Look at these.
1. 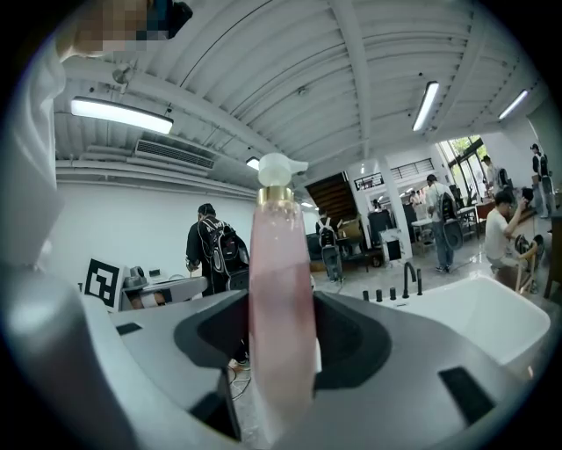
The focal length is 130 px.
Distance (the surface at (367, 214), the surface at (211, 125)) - 13 ft.
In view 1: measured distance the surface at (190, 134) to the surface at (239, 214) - 7 ft.
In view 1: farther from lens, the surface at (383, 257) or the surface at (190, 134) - The surface at (383, 257).
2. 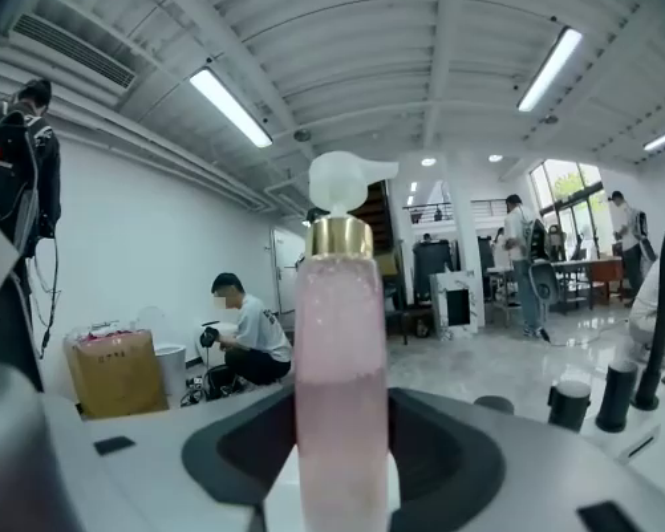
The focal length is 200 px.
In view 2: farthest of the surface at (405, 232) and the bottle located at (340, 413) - The surface at (405, 232).
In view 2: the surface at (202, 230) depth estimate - 9 ft.
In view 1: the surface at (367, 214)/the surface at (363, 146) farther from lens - The surface at (367, 214).
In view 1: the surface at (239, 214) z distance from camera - 11 ft.
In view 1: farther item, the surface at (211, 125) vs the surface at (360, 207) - The surface at (360, 207).
